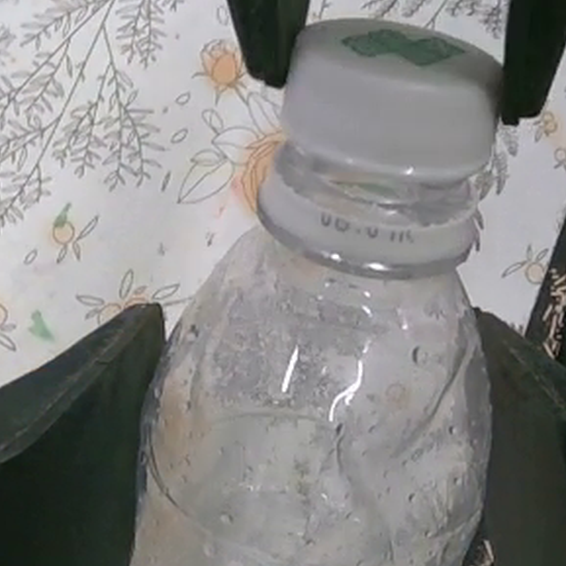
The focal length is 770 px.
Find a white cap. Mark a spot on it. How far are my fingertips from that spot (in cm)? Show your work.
Where the fingertips would meet: pixel (314, 327), depth ≈ 14.9 cm
White cap: pixel (386, 98), depth ≈ 9.2 cm
Forward = object depth - fingertip depth = 9.2 - 14.9 = -5.7 cm
Right of the fingertips ≈ 0.9 cm
Down from the fingertips ≈ -3.4 cm
Distance = √(forward² + right² + down²) = √((-5.7)² + 0.9² + (-3.4)²) = 6.7 cm
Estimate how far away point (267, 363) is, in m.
0.107
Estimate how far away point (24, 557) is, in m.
0.083
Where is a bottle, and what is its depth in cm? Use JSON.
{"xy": [318, 424], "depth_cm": 10.6}
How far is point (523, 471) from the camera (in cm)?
10.9
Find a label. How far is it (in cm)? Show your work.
Location: (382, 42)
Opposite edges: (346, 37), (454, 56)
Size in pixels = √((454 - 346)² + (56 - 37)²) = 110 px
Real size ≈ 1.4 cm
Distance from the camera = focal length · real size / size in pixels = 770 · 1.4 / 110 = 9.8 cm
